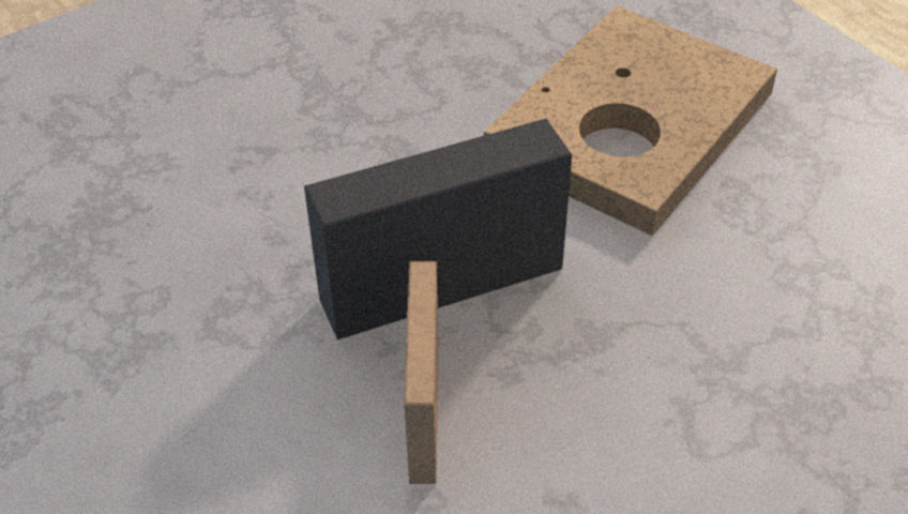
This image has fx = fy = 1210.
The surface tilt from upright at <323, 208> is 89 deg.
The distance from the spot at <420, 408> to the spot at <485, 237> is 10.8 cm.
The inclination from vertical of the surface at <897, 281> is 90 deg.
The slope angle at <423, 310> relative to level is 0 deg.
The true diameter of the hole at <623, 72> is 0.9 cm.
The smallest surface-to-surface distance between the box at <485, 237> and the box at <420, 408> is 1.5 cm.
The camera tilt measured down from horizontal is 47 deg.
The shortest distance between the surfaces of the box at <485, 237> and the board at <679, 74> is 3.1 cm.
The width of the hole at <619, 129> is 4.2 cm.
